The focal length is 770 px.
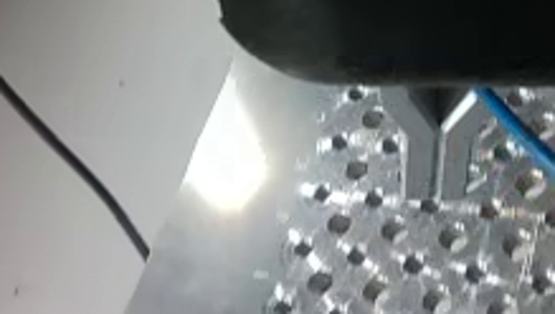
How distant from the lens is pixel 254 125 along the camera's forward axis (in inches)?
11.50

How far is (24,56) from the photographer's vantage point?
168.7cm

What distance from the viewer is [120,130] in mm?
1452

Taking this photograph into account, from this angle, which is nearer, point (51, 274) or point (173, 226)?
point (173, 226)

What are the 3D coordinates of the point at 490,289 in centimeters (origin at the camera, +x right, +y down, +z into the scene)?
(6.1, 3.8, 21.7)

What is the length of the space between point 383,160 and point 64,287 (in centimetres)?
108.5

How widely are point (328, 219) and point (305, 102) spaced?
5.1 cm

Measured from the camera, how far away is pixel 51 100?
1.568 metres

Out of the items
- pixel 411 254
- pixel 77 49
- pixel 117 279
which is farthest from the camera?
pixel 77 49

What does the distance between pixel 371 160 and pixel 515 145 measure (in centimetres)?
4.9

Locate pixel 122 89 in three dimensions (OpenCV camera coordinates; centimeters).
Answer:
(-29.0, -12.8, 150.7)

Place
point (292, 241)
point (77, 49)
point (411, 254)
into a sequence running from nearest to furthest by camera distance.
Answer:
1. point (411, 254)
2. point (292, 241)
3. point (77, 49)

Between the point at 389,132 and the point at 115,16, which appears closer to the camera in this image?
the point at 389,132

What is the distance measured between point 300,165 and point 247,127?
32 millimetres

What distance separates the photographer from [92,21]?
1.659 m

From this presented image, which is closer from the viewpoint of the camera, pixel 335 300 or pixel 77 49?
pixel 335 300

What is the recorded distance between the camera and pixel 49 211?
1.376m

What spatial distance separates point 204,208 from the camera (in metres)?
0.284

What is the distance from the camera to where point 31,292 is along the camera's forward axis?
129.0cm

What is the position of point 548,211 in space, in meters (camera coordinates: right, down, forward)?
(0.079, 0.016, 0.219)

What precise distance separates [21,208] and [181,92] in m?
0.337

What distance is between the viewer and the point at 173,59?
149.4 centimetres

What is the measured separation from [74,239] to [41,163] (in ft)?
0.688
